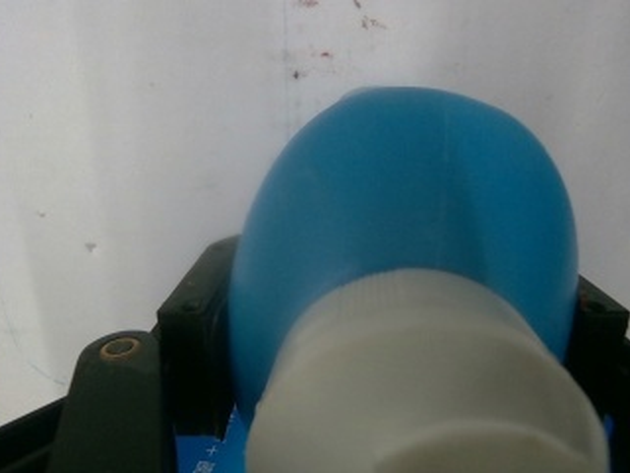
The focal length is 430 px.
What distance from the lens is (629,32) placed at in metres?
0.199

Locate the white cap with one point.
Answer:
[424, 393]

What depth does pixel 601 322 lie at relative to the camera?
3.21 inches

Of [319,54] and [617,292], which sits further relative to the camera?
[617,292]

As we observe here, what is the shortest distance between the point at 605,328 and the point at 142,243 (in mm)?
225

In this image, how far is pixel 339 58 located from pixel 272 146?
0.056 meters

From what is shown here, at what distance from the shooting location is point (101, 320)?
259 mm

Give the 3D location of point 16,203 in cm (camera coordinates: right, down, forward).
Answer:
(-16.6, -1.8, 24.2)

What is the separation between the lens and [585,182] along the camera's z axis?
0.220 meters

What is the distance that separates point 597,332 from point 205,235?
19.8 centimetres

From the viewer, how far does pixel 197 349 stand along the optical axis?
3.08 inches

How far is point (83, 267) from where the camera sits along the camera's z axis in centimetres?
25.0

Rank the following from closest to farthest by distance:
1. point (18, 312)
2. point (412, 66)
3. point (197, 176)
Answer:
1. point (412, 66)
2. point (197, 176)
3. point (18, 312)

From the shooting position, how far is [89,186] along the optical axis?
23.7 centimetres

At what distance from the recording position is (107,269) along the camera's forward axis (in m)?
0.250

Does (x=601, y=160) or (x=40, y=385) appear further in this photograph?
(x=40, y=385)

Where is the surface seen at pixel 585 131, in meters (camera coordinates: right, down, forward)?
(0.139, -0.054, 0.213)

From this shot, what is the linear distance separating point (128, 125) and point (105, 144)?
0.69 inches
